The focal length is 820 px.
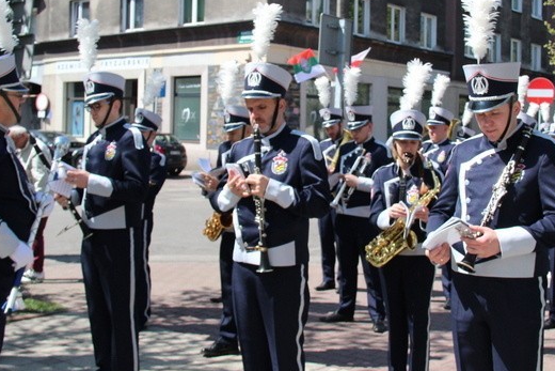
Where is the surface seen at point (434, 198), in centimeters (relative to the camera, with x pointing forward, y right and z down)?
(598, 115, 9)

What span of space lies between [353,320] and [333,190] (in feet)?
4.74

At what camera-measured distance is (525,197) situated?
14.0ft

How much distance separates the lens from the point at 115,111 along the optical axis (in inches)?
245

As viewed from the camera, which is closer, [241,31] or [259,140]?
[259,140]

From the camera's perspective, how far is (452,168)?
15.3 ft

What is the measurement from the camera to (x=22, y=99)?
196 inches

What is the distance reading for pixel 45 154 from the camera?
19.4ft

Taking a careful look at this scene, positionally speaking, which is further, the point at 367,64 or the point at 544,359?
the point at 367,64

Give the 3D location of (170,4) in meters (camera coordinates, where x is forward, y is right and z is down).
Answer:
(31.11, -4.07, -6.84)

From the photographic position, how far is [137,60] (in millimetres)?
32191

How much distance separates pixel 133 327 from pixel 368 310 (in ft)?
11.9

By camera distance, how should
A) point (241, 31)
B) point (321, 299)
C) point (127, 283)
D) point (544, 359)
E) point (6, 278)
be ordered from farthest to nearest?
1. point (241, 31)
2. point (321, 299)
3. point (544, 359)
4. point (127, 283)
5. point (6, 278)

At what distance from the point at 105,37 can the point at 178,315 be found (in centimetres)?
2624

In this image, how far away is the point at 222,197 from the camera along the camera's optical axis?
5225 mm

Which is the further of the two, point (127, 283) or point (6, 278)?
point (127, 283)

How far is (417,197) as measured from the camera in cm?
636

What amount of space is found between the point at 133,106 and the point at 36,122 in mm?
3921

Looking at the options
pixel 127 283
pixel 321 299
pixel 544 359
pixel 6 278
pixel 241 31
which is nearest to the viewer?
pixel 6 278

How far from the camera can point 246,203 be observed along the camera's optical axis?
207 inches

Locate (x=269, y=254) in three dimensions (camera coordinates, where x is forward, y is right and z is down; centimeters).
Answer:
(502, -5, 42)

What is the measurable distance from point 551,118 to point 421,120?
96.4 ft

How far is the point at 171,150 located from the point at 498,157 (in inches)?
962
